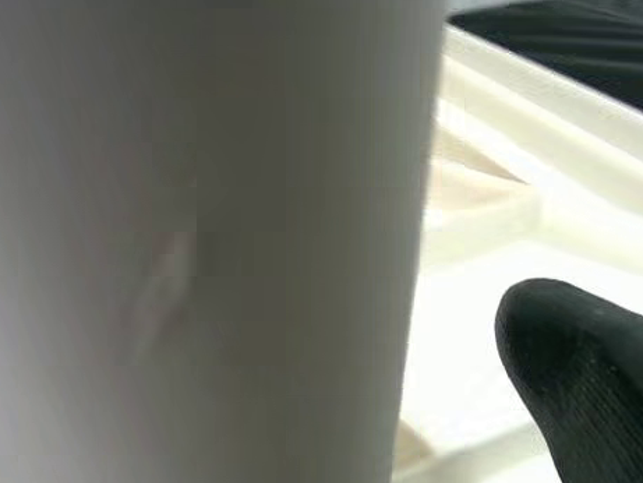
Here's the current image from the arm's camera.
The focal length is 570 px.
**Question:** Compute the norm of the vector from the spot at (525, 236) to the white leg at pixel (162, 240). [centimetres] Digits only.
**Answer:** 27.8

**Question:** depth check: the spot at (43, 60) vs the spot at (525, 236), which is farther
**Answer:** spot at (525, 236)

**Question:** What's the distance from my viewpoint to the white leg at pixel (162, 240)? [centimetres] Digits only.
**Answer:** 7.8

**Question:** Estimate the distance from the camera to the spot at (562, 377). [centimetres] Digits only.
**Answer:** 8.0

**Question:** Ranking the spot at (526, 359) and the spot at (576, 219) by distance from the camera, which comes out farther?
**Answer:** spot at (576, 219)

